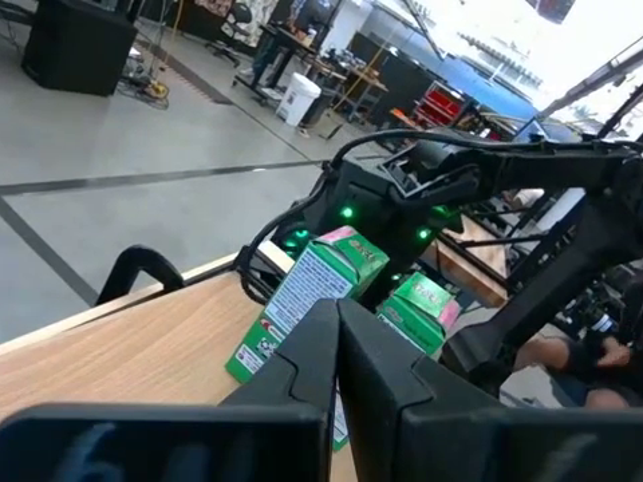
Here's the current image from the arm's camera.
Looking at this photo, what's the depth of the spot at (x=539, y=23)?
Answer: 4.16 m.
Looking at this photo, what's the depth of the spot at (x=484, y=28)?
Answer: 4.37 m.
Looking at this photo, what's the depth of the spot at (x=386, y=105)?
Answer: 5.05 m.
